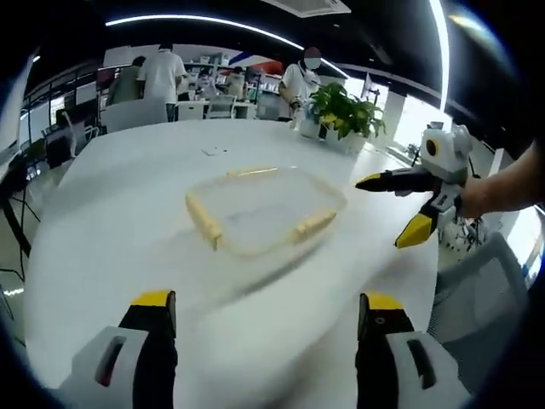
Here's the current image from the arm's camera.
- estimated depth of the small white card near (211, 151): 47.4 cm
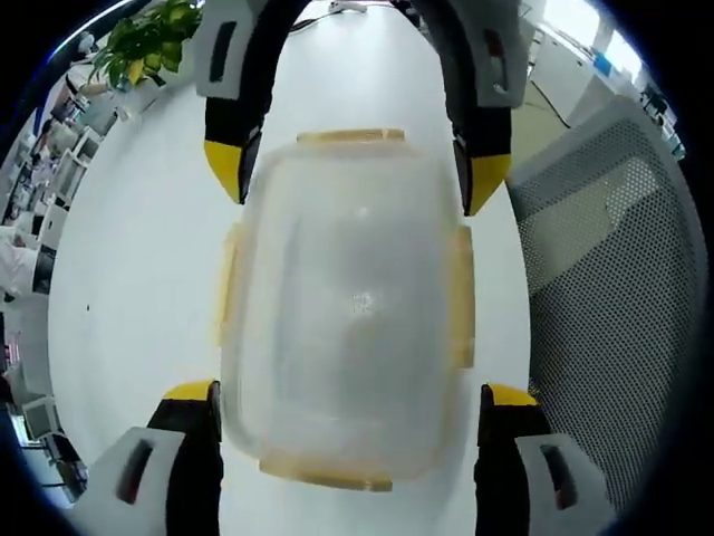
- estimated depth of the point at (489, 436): 6.4 cm
